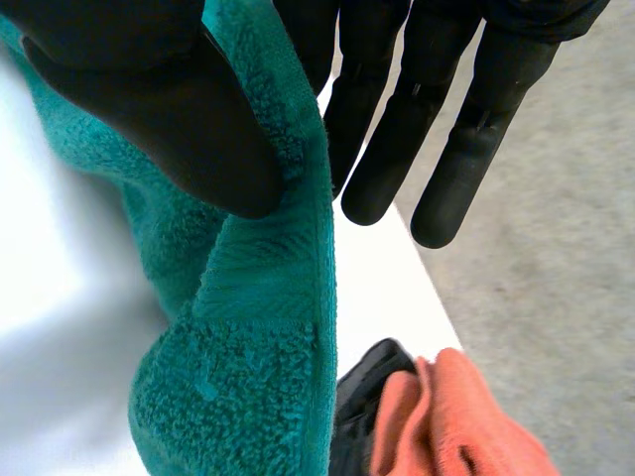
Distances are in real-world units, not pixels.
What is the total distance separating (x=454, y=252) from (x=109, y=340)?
1.889ft

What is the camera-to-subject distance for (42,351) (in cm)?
25.5

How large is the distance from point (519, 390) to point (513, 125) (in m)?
0.44

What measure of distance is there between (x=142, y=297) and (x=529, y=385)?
2.098 feet

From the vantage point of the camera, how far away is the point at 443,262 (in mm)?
711

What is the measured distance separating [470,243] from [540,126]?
0.21m

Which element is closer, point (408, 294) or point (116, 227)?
point (116, 227)

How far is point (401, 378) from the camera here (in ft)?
1.36

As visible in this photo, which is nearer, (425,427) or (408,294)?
(425,427)

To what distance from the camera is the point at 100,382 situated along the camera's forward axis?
272 millimetres

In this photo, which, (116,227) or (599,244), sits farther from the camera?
(599,244)

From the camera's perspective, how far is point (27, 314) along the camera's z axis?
25.7 centimetres

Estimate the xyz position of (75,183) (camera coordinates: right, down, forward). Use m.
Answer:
(-0.193, -0.041, 0.315)

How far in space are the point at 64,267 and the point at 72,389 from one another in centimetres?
8.6

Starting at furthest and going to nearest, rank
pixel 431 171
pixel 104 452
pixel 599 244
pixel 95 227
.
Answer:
pixel 431 171, pixel 599 244, pixel 95 227, pixel 104 452

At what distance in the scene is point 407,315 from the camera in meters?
0.61

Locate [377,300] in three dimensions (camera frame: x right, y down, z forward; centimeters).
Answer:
(9.1, 9.5, 56.3)

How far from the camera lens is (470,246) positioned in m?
0.68

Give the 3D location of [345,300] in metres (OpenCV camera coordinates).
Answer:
(0.041, 0.086, 0.507)

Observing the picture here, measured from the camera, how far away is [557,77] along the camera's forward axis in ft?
1.86

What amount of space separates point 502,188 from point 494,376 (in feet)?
1.08

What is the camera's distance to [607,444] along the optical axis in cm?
60.0

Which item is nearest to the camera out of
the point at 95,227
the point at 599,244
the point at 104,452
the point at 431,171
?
the point at 104,452
